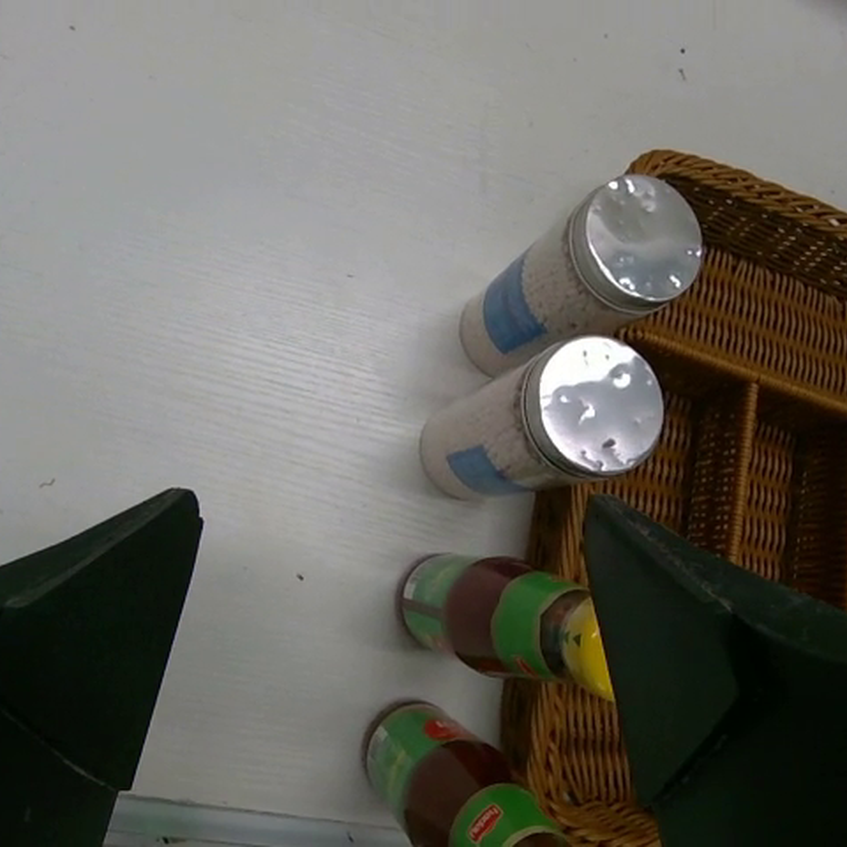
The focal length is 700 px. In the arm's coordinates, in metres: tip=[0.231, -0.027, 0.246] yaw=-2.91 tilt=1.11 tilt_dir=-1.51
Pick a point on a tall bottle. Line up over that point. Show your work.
Tall bottle: pixel (509, 618)
Going straight down, the gripper lands at: (265, 542)
Offset right in the picture ≈ 0.076 m
Offset up in the picture ≈ -0.032 m
Picture right, in the arm's axes = (cos(yaw), sin(yaw)) = (cos(-2.91), sin(-2.91)) = (-0.973, -0.230)
Picture up, in the arm's axes = (-sin(yaw), cos(yaw)) = (0.230, -0.973)
Move = offset right × picture right + offset up × picture up = 0.076 × (-0.973, -0.230) + (-0.032) × (0.230, -0.973) = (-0.081, 0.014) m
Goal = tip + move = (0.231, -0.027) + (-0.081, 0.014) = (0.150, -0.013) m
Distance to move = √((-0.081)² + 0.014²) = 0.082 m
Lined up to begin with (within 0.02 m)? 0.082 ≥ 0.02, so no
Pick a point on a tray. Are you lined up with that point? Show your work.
Tray: pixel (823, 454)
Going straight down, the gripper lands at: (265, 542)
Offset right in the picture ≈ 0.354 m
Offset up in the picture ≈ 0.058 m
Picture right, in the arm's axes = (cos(yaw), sin(yaw)) = (cos(-2.91), sin(-2.91)) = (-0.973, -0.230)
Picture up, in the arm's axes = (-sin(yaw), cos(yaw)) = (0.230, -0.973)
Move = offset right × picture right + offset up × picture up = 0.354 × (-0.973, -0.230) + 0.058 × (0.230, -0.973) = (-0.331, -0.138) m
Goal = tip + move = (0.231, -0.027) + (-0.331, -0.138) = (-0.100, -0.165) m
Distance to move = √((-0.331)² + (-0.138)²) = 0.359 m
Lined up (within 0.02 m)? 0.359 ≥ 0.02, so no
